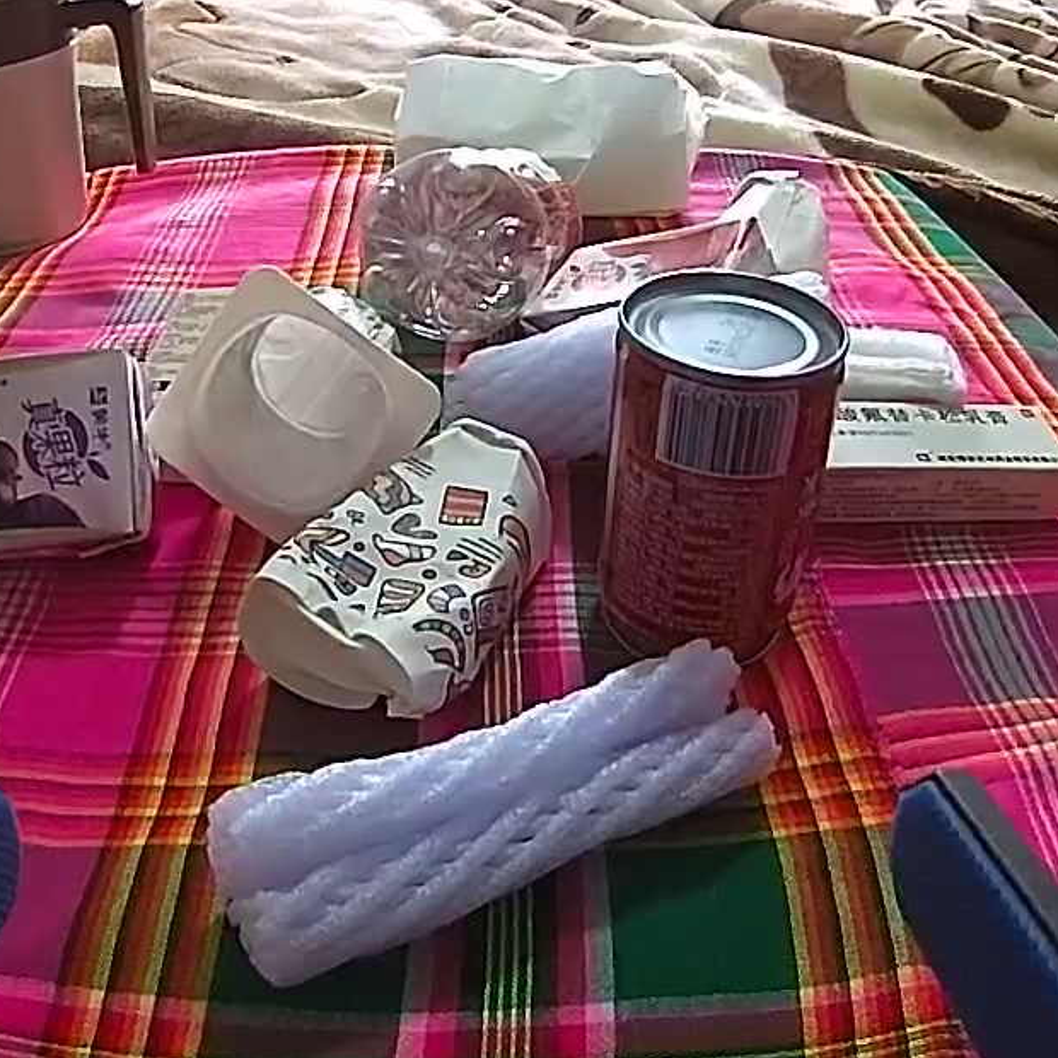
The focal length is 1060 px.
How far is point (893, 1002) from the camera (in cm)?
17.1
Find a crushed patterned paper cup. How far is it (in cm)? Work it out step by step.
Pixel: (406, 570)
Endpoints: (346, 499), (483, 667)
Size in pixels = √((483 - 346)² + (667 - 499)²) = 217 px
Actual size ≈ 5.3 cm
Depth = focal length · actual size / size in pixels = 1060 · 5.3 / 217 = 25.9 cm
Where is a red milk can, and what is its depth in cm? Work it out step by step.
Pixel: (712, 465)
Endpoints: (607, 456), (820, 472)
Size in pixels = √((820 - 607)² + (472 - 456)²) = 214 px
Actual size ≈ 4.7 cm
Depth = focal length · actual size / size in pixels = 1060 · 4.7 / 214 = 23.3 cm
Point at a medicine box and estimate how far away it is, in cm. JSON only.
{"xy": [954, 471], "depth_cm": 27.9}
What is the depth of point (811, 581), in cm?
27.4
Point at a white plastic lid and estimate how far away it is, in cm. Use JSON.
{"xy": [292, 393], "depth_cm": 27.1}
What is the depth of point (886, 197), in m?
0.507
